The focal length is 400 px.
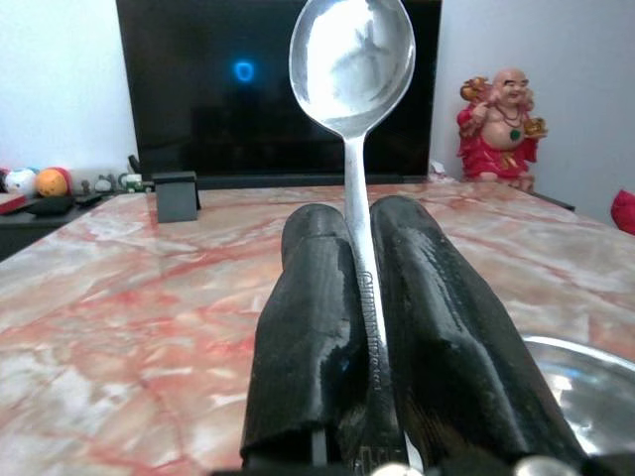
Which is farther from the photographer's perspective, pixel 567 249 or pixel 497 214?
pixel 497 214

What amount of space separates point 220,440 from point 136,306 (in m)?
0.199

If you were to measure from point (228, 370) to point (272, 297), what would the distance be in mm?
239

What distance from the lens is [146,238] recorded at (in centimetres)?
57.1

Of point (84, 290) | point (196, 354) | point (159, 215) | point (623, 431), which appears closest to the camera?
point (623, 431)

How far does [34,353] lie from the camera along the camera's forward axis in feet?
1.023

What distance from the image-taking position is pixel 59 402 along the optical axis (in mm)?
260

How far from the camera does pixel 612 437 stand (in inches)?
7.74

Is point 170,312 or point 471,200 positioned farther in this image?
point 471,200

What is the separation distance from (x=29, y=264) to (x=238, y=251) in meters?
0.253

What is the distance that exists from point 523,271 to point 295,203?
1.357 feet

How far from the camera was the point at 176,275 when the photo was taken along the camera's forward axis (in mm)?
449

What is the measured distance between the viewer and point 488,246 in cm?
51.4

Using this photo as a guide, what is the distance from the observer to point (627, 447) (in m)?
0.192

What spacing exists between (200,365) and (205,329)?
0.159 feet

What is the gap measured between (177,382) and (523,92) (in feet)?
4.736

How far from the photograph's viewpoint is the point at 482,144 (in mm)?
1358

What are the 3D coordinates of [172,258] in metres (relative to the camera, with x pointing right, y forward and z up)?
(-0.178, 0.498, -0.029)

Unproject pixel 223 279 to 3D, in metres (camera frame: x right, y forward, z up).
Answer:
(-0.099, 0.434, -0.048)

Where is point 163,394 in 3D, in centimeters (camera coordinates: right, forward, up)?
(-10.1, 26.6, -10.6)

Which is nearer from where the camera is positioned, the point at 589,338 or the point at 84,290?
the point at 589,338

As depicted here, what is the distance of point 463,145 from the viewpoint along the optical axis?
4.517 feet

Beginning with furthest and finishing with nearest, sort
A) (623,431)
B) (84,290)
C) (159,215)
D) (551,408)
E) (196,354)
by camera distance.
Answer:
(159,215), (84,290), (196,354), (623,431), (551,408)
